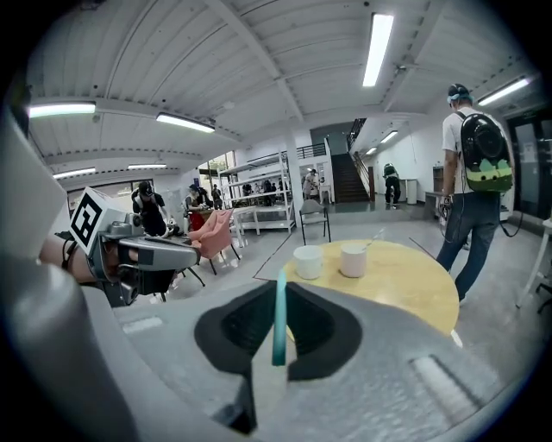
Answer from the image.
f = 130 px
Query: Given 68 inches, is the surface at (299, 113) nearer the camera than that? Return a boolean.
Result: false
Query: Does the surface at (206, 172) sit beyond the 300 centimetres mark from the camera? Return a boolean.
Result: true
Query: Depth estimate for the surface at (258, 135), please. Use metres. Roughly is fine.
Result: The depth is 3.44 metres.
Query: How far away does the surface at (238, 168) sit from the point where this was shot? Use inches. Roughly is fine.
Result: Somewhere near 140 inches.
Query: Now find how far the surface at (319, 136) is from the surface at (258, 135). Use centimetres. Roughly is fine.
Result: Just about 584 centimetres.
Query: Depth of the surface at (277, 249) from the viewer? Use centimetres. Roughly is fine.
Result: Somewhere near 242 centimetres.
